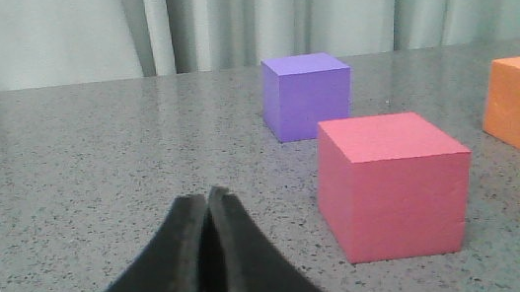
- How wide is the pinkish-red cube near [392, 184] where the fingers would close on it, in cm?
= 8.3
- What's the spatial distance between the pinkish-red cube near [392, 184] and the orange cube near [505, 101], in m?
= 0.190
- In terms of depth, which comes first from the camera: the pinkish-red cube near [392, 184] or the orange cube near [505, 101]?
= pinkish-red cube
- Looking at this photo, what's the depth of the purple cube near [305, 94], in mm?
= 398
